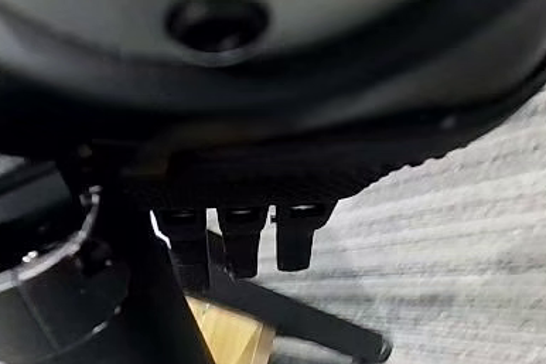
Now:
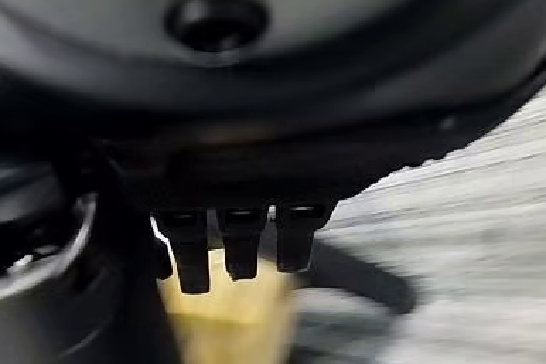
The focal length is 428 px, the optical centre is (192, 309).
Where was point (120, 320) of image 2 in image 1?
on the gripper
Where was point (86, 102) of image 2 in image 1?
on the gripper
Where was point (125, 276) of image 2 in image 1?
on the gripper
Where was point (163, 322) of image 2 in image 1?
on the gripper
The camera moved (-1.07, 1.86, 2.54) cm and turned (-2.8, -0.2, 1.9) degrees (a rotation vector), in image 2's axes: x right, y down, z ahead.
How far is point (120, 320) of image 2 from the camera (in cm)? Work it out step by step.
Same point in image 1: it moves with the camera, so can't triangulate
Depth ≈ 6.1 cm
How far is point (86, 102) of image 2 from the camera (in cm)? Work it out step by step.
Same point in image 1: it moves with the camera, so can't triangulate
Depth ≈ 4.5 cm
